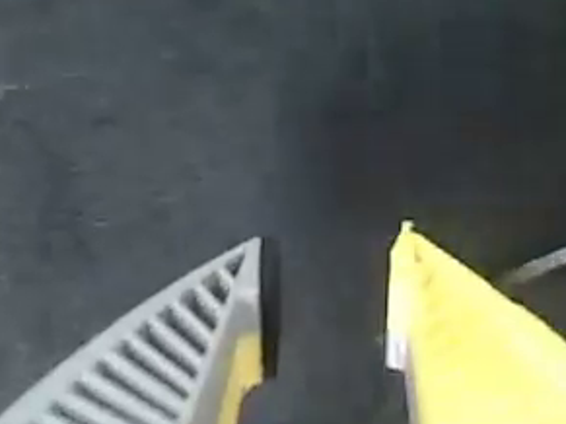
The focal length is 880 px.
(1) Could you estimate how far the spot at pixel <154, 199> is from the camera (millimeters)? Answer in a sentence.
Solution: From the viewpoint of this photo, the spot at pixel <154, 199> is 143 mm away.
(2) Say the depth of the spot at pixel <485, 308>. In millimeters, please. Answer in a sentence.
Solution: The z-distance from the camera to the spot at pixel <485, 308> is 111 mm.
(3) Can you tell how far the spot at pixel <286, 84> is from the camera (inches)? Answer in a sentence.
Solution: The estimated depth of the spot at pixel <286, 84> from the camera is 5.4 in.
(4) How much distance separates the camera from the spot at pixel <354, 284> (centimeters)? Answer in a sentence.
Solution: Along the camera's viewing axis, the spot at pixel <354, 284> is 14.4 cm out.
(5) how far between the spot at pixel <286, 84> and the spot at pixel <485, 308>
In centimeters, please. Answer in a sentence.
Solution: The Euclidean distance from the spot at pixel <286, 84> to the spot at pixel <485, 308> measures 4.8 cm.
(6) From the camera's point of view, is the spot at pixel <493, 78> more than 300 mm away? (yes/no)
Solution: No
